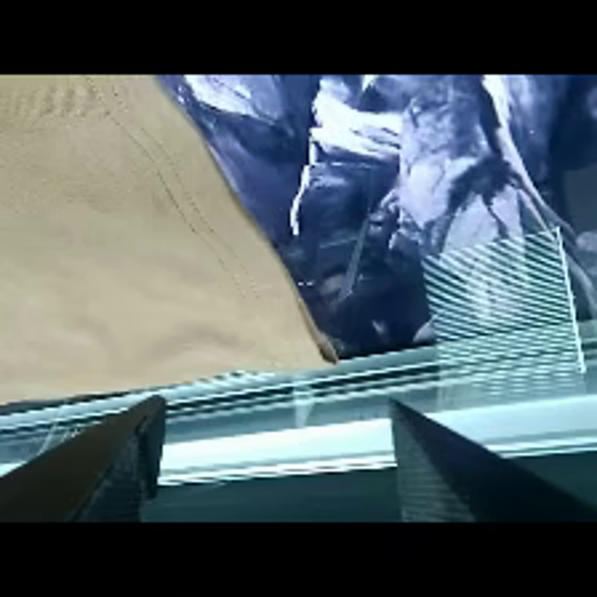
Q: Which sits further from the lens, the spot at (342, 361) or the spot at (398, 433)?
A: The spot at (342, 361).
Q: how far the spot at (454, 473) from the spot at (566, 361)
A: 178 mm.
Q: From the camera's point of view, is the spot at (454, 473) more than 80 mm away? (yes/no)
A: Yes.
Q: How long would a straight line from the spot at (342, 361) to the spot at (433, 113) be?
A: 131 mm.
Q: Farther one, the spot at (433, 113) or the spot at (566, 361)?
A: The spot at (566, 361).
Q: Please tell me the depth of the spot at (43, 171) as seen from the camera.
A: 240 mm.
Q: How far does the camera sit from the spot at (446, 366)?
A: 286 mm.
